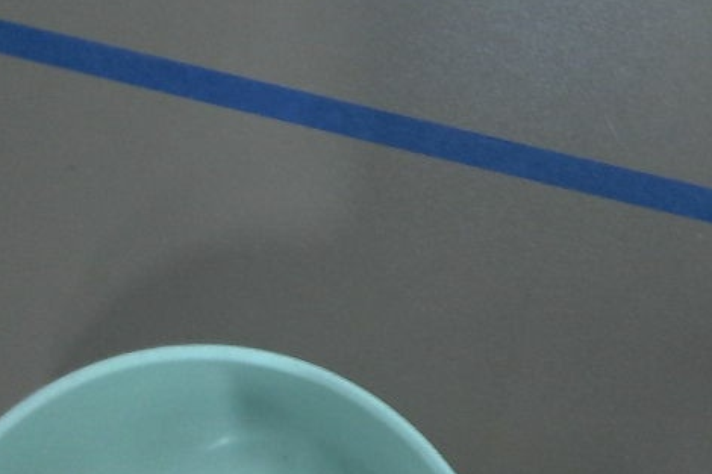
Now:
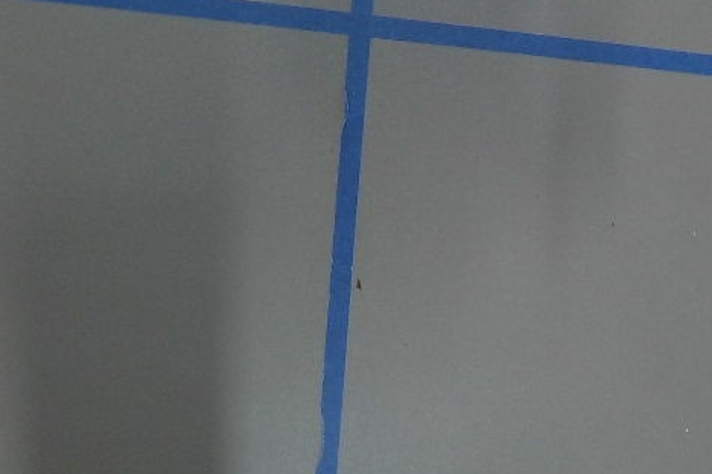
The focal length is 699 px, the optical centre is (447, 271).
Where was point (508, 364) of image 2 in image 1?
out of view
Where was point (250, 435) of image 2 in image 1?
out of view
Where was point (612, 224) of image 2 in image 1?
out of view
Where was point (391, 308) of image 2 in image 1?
out of view
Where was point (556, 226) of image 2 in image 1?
out of view
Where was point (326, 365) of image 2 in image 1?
out of view
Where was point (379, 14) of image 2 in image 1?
out of view
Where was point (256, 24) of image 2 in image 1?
out of view
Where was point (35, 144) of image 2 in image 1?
out of view
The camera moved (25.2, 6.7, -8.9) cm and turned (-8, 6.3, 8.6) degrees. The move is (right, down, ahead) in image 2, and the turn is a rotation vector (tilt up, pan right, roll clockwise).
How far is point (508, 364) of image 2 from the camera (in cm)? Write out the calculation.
In image 1: out of view, so can't triangulate
Depth ~ 34.2 cm
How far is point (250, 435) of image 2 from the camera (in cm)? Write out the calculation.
In image 1: out of view, so can't triangulate
Depth ~ 32.9 cm
